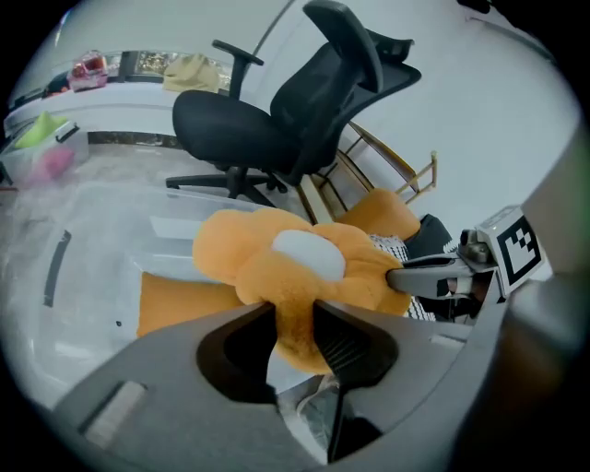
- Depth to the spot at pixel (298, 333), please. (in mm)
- 92 millimeters
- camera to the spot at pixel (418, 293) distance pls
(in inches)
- 4.6 inches
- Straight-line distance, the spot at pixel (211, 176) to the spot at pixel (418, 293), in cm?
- 86.4 centimeters
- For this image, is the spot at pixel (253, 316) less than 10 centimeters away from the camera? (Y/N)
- Y
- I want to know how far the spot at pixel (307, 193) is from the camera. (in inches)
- 42.4 inches
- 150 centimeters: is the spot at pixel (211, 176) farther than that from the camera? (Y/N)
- N
